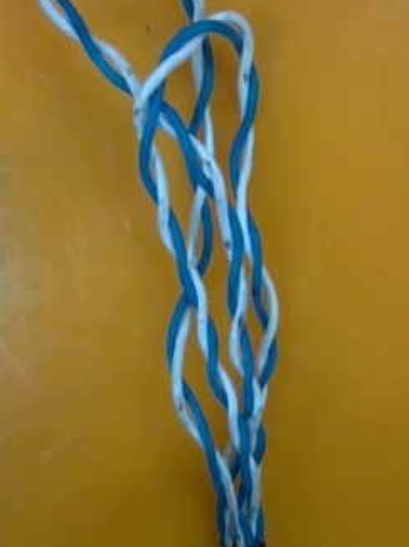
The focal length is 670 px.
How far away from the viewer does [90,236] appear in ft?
0.275

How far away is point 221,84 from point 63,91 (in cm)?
1.8

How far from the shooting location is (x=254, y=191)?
0.082 meters

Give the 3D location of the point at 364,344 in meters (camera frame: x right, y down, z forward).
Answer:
(0.021, 0.009, 0.085)

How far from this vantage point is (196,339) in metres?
0.083

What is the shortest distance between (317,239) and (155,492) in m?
0.041

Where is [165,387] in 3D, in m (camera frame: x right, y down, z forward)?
(-0.005, 0.015, 0.087)

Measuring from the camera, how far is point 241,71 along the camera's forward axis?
0.077m

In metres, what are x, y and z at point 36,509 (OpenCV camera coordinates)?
(-0.023, 0.033, 0.091)

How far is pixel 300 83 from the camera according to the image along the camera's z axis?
8.0cm

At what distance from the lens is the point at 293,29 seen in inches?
3.10

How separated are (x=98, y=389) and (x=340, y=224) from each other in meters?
0.038

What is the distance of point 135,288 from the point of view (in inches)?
3.33

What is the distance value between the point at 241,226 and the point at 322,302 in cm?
1.6

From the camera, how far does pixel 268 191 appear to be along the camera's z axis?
8.2cm

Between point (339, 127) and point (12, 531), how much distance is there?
0.228 feet

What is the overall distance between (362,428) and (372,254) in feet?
0.077

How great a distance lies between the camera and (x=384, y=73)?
79 mm
